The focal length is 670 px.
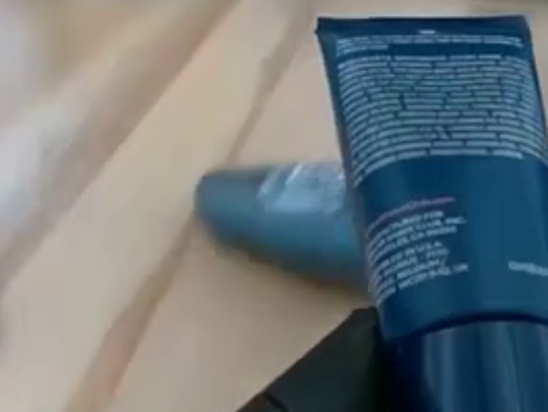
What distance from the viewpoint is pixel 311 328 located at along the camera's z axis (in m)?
0.211

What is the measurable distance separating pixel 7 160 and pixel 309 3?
0.698 feet

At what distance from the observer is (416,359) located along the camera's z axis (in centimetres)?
8.5

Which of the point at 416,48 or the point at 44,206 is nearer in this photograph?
the point at 416,48

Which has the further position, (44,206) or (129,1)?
(129,1)

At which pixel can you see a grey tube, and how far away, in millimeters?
(282, 218), 210 millimeters

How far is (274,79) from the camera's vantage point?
13.27 inches

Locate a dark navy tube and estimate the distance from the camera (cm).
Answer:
[443, 156], 9.6 cm

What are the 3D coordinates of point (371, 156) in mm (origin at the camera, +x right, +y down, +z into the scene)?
(15, -7, 101)

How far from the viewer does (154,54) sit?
1.155 feet

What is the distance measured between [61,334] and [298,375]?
142mm

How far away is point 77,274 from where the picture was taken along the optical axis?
228 millimetres

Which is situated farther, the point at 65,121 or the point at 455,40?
the point at 65,121

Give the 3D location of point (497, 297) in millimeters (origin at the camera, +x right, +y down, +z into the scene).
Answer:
(29, 12, 84)

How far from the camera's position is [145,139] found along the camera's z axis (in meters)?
0.292

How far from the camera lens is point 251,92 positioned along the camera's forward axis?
32.6 cm

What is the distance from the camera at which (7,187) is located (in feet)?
0.862

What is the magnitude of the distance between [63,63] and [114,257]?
0.142 meters
